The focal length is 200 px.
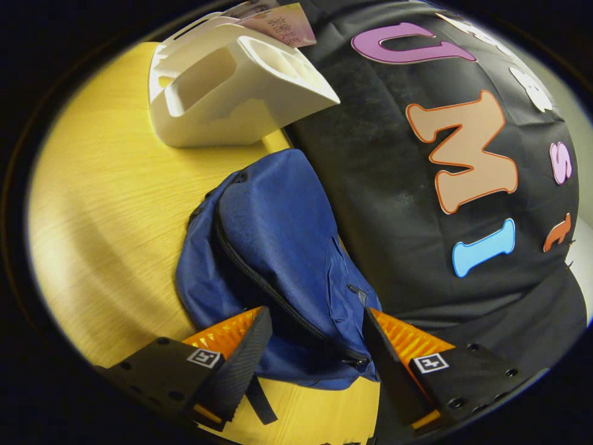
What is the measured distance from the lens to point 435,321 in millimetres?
593

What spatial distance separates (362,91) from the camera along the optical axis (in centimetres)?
38.1

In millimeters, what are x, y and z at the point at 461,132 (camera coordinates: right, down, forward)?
(391, -262, 309)

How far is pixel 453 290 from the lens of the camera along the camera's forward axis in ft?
1.708

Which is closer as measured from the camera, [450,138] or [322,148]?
[450,138]

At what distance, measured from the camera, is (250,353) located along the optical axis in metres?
0.086

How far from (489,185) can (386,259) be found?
421 millimetres

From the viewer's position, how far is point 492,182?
33.7 centimetres

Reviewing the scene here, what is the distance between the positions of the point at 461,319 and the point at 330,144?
0.962 m

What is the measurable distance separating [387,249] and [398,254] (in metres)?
0.041

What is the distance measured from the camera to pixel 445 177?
1.299ft

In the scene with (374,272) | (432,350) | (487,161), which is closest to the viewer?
(432,350)

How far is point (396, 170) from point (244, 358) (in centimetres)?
51.6

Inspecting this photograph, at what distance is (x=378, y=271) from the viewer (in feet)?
1.926

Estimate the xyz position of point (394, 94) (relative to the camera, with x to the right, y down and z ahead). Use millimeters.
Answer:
(226, -368, 351)

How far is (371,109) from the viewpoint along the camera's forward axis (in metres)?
0.395

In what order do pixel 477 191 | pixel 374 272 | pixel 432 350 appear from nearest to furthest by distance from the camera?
pixel 432 350, pixel 477 191, pixel 374 272

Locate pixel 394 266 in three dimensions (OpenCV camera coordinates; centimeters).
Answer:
(30.8, 15.8, 55.8)

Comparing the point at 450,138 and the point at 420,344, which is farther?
the point at 450,138

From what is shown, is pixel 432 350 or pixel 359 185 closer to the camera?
pixel 432 350

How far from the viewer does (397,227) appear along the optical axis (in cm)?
50.4

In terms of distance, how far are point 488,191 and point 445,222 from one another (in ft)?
0.592

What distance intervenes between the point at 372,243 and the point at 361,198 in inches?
6.20
